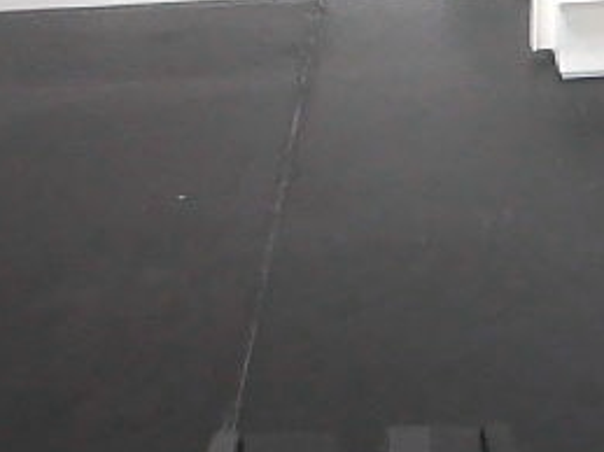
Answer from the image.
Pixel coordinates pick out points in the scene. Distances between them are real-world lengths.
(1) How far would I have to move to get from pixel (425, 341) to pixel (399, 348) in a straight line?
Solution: The distance is about 0.011 m.
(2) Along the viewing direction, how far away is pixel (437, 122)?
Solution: I'd say 0.621 m.
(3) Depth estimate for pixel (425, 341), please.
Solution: I'd estimate 0.437 m.
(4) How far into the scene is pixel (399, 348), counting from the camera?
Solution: I'd estimate 0.434 m.
